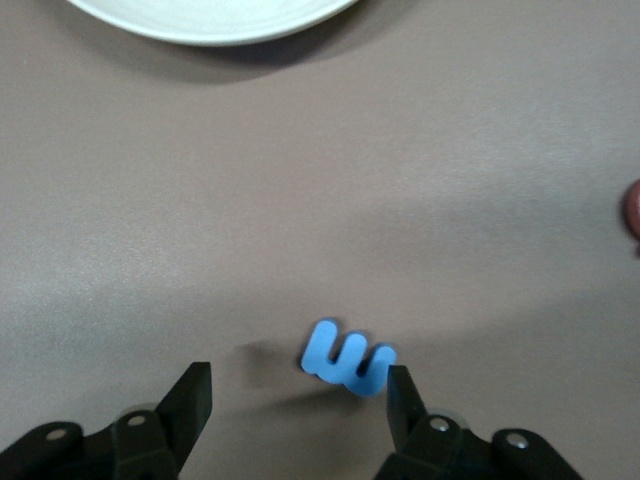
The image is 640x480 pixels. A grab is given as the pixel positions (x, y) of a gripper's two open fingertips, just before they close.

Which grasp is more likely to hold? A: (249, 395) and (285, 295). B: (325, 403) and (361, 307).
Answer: B

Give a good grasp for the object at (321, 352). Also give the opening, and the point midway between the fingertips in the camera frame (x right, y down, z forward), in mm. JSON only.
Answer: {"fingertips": [[326, 405], [367, 307]], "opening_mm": 47, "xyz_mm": [10, 49, 169]}

